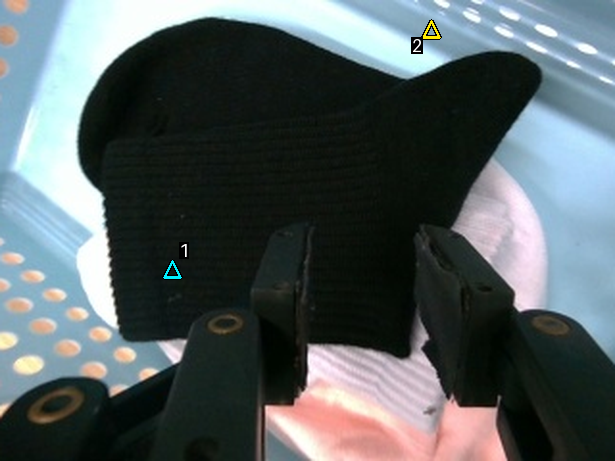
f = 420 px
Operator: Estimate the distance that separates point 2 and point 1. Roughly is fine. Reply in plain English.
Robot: Point 2 and point 1 are 5 inches apart.
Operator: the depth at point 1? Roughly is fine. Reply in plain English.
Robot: Point 1 appears at a camera distance of 6 inches.
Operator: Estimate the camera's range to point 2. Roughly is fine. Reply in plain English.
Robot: The z-distance from the camera to point 2 is 6 inches.
